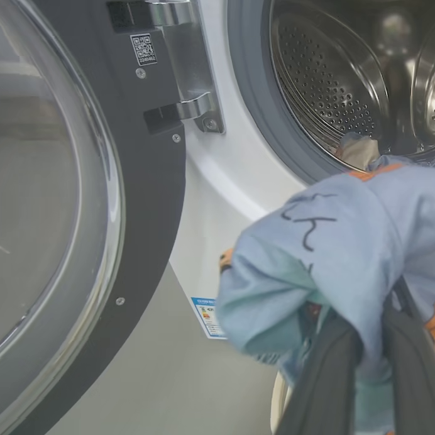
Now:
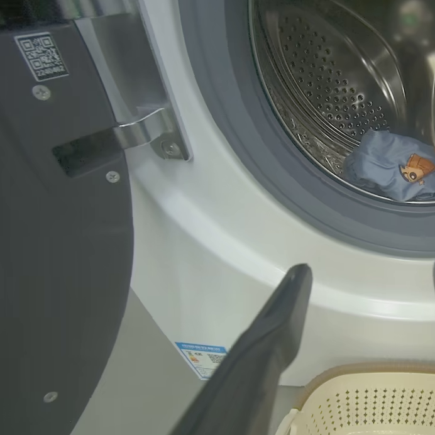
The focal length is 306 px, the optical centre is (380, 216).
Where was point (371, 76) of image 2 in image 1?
[358, 78]
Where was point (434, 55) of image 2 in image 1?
[412, 61]
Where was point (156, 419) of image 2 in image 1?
[167, 373]
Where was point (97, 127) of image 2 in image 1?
[169, 101]
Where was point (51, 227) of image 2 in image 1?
[137, 168]
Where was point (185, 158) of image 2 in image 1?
[221, 131]
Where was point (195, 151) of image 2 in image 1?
[228, 126]
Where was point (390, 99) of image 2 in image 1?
[375, 98]
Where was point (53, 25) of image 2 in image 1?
[150, 29]
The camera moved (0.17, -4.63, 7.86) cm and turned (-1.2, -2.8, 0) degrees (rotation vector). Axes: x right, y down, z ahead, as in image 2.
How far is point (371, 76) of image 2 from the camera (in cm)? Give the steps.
Match in image 1: (358, 78)
Lens distortion: small
Without the rotation = (358, 78) rotated by (1.2, 2.8, 0) degrees = (373, 71)
Disparity in y = 71 − 76 = -5 px, too small to triangulate
Depth by eye ≈ 49.7 cm
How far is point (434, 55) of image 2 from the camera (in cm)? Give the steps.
Match in image 1: (412, 61)
Lens distortion: small
Without the rotation = (412, 61) rotated by (1.2, 2.8, 0) degrees = (428, 52)
Disparity in x = 428 − 434 = -6 px, too small to triangulate
Depth by eye ≈ 47.5 cm
